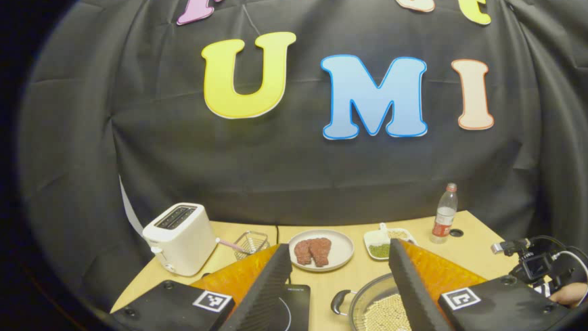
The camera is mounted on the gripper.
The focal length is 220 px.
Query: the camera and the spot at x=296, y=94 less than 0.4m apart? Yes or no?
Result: No
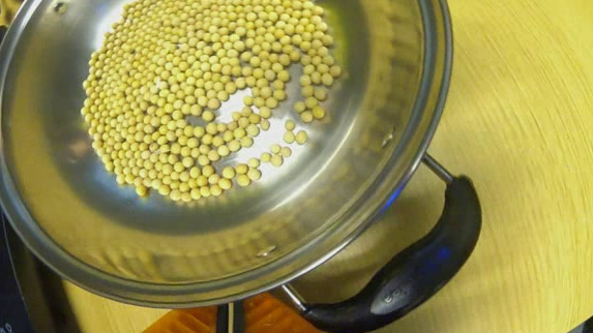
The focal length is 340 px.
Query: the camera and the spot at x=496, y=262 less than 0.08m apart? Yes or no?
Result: No
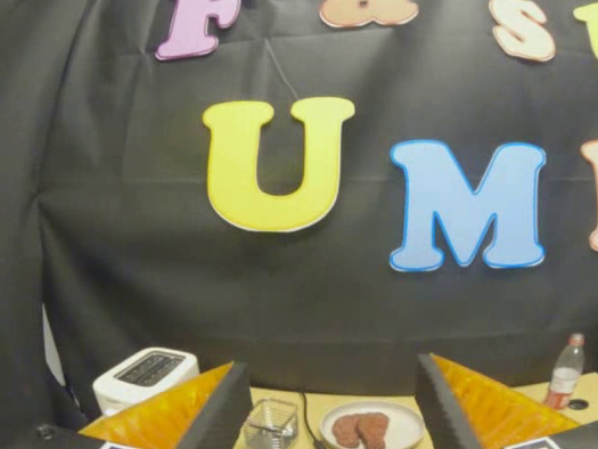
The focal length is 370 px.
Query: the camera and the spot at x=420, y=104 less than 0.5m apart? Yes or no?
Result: No
